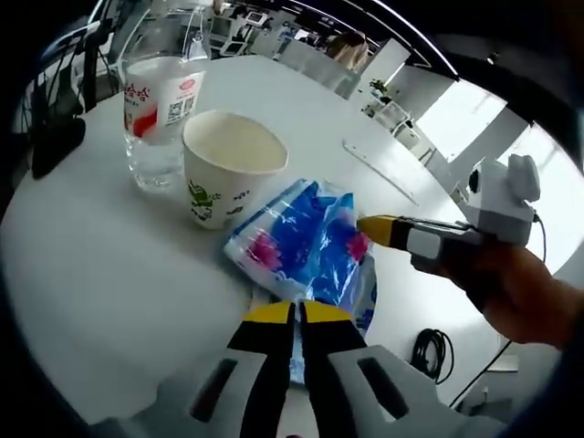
Query: By what amount is the spot at (360, 104) deeper than the spot at (257, 293)? Measure in cm. Leave out the unit.
Result: 249.1
Query: how far past the spot at (380, 251) is the spot at (302, 101), depth-wise
Measure in cm. Leave out the unit.
Result: 19.0
Query: what depth is the spot at (360, 192) at
Measure in cm. Leave out the unit.
Result: 32.4
Query: Going by depth from the camera, is the spot at (379, 212) the nearer one relative to the spot at (307, 316)?
Result: nope
Query: What is the Euclidean distance between the spot at (379, 212) and the spot at (302, 101)? Measure in cm. Leave out the unit.
Result: 35.4
Query: How far from the spot at (307, 316) is the spot at (257, 293)? Measure in cm. Leave out the unit.
Result: 7.2
